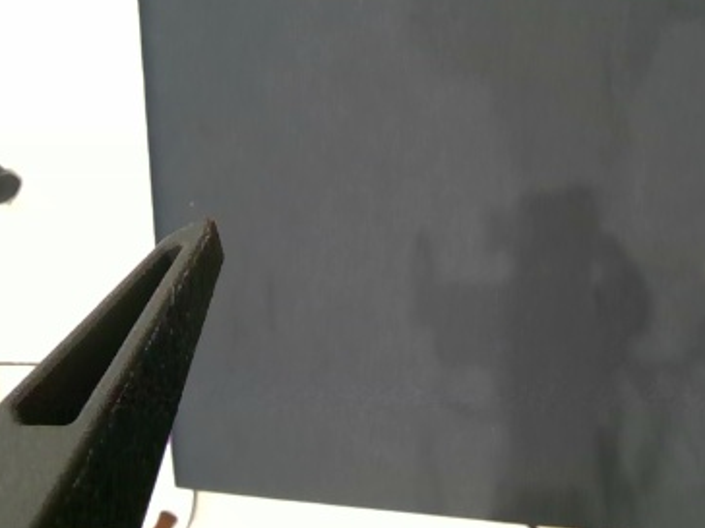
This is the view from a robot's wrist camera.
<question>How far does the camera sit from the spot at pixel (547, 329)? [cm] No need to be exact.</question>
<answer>Somewhere near 36 centimeters.</answer>
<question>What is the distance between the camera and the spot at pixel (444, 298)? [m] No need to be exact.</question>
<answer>I'd say 0.37 meters.</answer>
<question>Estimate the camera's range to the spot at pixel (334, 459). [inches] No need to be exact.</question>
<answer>Approximately 16 inches.</answer>
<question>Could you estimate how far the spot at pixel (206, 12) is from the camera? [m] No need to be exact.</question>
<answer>Estimated at 0.40 meters.</answer>
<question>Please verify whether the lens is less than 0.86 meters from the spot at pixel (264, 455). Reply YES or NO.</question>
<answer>YES.</answer>
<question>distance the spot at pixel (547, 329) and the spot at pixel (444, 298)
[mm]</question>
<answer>About 63 millimeters.</answer>
